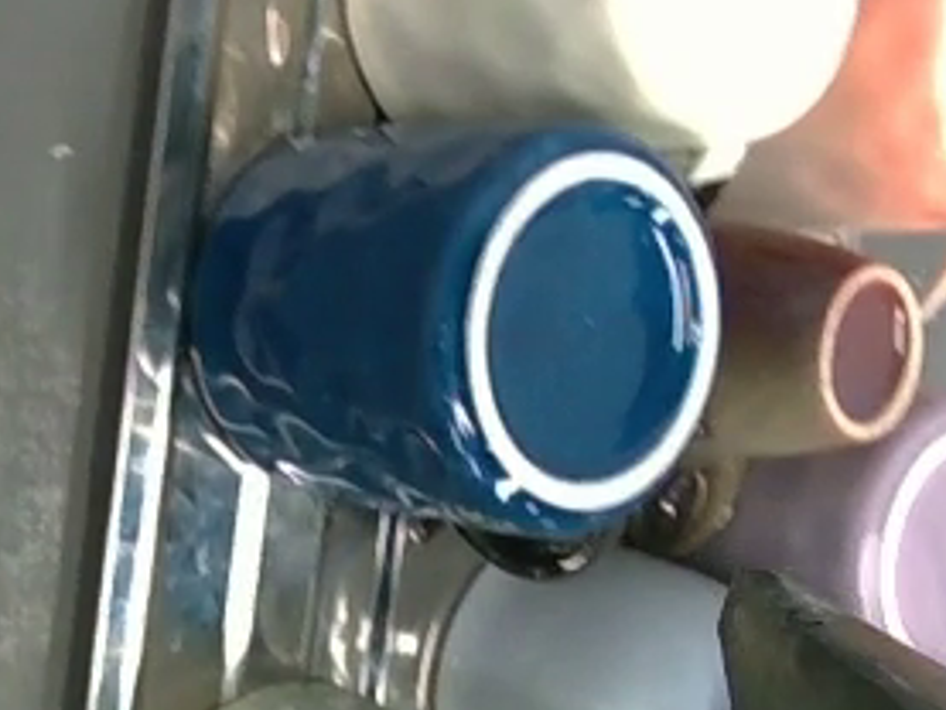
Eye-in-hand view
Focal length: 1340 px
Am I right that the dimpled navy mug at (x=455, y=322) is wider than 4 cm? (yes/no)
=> yes
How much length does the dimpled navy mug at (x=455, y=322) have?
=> 11.4 cm
